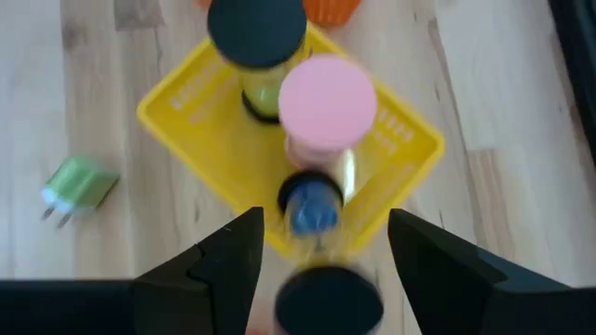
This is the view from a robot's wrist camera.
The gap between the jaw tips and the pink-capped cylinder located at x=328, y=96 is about 57 mm.
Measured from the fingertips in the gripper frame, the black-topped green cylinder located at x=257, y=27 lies 30 mm to the left, 68 mm up and 58 mm forward.
